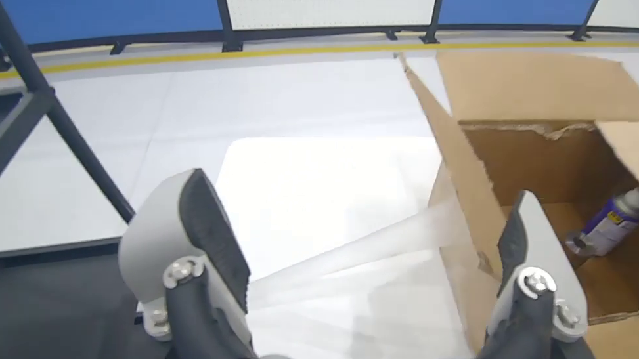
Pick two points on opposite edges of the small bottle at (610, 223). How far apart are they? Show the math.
Actual size ≈ 4.5 cm
Endpoints: (599, 211), (624, 238)
Size in the image = √((624 − 599)² + (238 − 211)²) = 37 px
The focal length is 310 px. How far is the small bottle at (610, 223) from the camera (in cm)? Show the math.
Depth = focal length × actual size / size in the image = 310 × 4.5 / 37 = 37.7 cm
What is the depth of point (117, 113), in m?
1.603
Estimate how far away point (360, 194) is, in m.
0.489
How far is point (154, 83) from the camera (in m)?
1.821
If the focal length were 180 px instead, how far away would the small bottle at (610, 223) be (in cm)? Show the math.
Depth = focal length × actual size / size in the image = 180 × 4.5 / 37 = 21.9 cm
